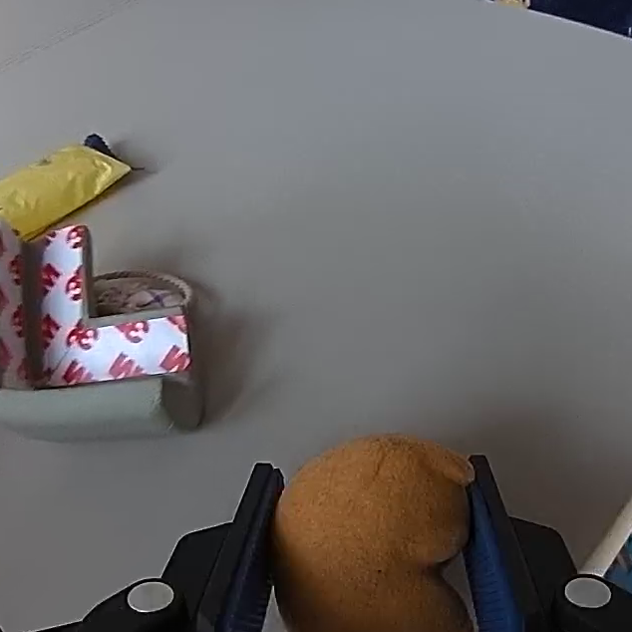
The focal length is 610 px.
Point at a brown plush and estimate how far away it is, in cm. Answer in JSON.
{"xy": [371, 555], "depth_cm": 9.2}
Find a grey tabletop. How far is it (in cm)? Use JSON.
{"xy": [421, 157], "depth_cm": 23.1}
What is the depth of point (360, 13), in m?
0.35
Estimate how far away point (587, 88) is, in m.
0.26
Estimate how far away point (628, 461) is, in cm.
14.0
